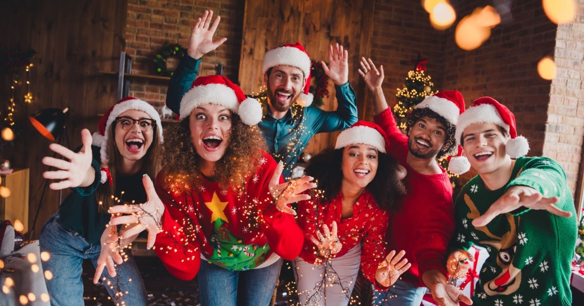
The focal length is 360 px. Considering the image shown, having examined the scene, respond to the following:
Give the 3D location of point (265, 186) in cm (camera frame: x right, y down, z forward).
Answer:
(-12, 16, 170)

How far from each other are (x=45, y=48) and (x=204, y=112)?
3400 millimetres

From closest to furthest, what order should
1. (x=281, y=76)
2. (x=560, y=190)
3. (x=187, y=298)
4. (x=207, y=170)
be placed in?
(x=560, y=190)
(x=207, y=170)
(x=281, y=76)
(x=187, y=298)

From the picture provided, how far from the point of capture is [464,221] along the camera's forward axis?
166cm

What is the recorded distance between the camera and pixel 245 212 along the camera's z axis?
1.67m

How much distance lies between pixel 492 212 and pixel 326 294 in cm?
100

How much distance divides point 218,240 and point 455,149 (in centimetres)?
127

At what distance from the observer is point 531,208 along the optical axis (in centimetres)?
125

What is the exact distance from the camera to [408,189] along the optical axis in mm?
1821

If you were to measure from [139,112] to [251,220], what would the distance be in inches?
32.2

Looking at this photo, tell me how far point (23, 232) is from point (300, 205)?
3487mm

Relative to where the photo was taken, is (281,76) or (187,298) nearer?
(281,76)

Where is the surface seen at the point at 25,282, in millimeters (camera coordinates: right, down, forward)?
(-1396, 679, 1893)

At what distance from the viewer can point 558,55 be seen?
124 inches

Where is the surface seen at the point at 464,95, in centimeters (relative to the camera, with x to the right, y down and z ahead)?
(206, -69, 433)

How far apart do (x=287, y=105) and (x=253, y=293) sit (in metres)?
1.09

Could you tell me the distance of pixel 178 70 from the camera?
80.9 inches

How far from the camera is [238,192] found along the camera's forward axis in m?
1.68

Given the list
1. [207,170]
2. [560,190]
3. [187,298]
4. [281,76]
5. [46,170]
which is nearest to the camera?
[560,190]

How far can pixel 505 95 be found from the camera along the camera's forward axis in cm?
372

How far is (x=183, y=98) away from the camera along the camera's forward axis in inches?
69.1

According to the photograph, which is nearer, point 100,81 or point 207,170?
point 207,170

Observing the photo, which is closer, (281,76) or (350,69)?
(281,76)
